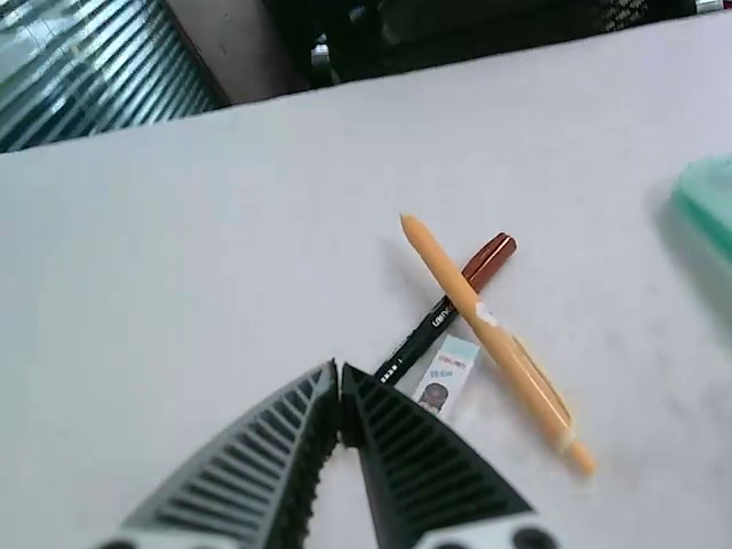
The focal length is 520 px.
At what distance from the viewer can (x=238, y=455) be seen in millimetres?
100

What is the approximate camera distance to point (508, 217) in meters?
0.239

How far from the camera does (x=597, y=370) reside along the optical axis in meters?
0.187

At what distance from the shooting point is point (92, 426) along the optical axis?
0.218m

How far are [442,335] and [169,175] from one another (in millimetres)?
191

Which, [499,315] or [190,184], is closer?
[499,315]

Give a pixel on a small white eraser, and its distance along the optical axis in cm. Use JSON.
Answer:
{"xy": [445, 375], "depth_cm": 18.5}

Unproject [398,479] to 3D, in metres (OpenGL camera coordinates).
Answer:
(0.008, -0.039, -0.095)

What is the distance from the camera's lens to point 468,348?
0.626 ft

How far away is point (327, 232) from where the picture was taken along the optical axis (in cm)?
25.6

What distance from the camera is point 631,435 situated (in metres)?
0.172

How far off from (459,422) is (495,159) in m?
0.138

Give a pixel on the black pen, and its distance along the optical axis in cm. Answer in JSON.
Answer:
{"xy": [418, 336], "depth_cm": 20.0}

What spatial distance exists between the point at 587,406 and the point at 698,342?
0.157ft

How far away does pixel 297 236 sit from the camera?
0.846ft

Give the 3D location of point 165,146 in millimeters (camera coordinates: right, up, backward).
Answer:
(-116, 74, -320)

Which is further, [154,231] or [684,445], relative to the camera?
[154,231]

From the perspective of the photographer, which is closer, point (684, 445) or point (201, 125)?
point (684, 445)

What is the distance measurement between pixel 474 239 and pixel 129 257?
0.175m
